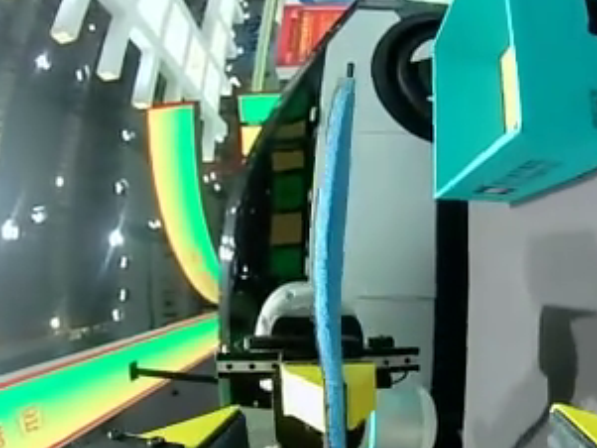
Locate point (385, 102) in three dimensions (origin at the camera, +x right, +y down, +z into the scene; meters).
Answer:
(0.551, -0.821, 2.689)

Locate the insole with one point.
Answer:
(332,324)

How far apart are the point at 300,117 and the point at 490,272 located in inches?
87.13

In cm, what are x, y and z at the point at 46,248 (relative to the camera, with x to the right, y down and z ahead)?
(-378.8, 25.3, 544.6)

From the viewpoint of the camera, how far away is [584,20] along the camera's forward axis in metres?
0.323

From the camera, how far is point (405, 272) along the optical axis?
257.4cm

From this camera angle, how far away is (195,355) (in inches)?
269.08

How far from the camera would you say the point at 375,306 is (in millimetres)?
2554

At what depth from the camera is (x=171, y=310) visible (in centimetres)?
701.6

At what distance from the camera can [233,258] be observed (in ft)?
9.115

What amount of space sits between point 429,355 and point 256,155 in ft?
5.707

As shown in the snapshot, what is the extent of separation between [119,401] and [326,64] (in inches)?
241.91

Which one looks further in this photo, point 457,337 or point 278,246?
point 278,246

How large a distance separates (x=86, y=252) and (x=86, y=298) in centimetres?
70.0

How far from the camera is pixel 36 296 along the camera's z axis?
17.081 ft

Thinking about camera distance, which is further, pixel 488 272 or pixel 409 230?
pixel 409 230

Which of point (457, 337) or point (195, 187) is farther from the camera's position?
point (195, 187)

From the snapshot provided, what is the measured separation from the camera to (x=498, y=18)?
1.863 ft
